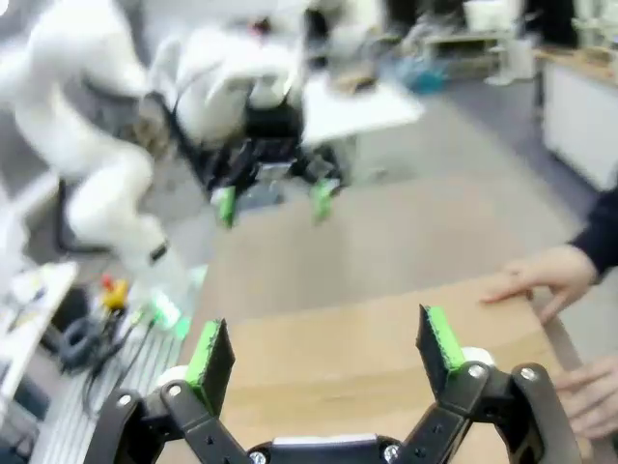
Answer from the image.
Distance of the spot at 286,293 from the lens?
Roughly 0.598 m.
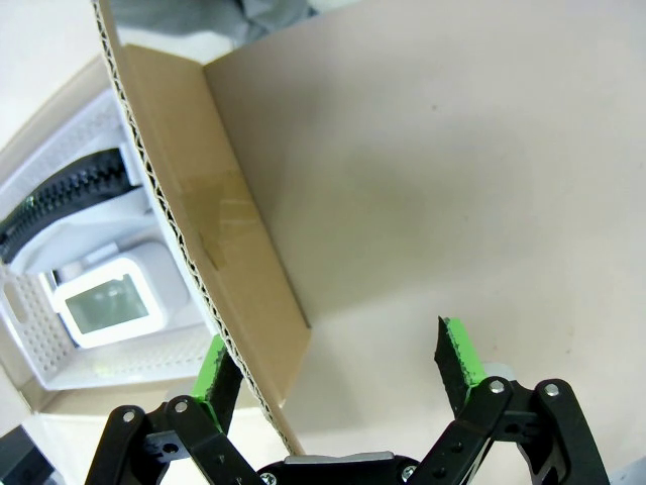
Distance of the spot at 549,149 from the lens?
Roughly 0.231 m.
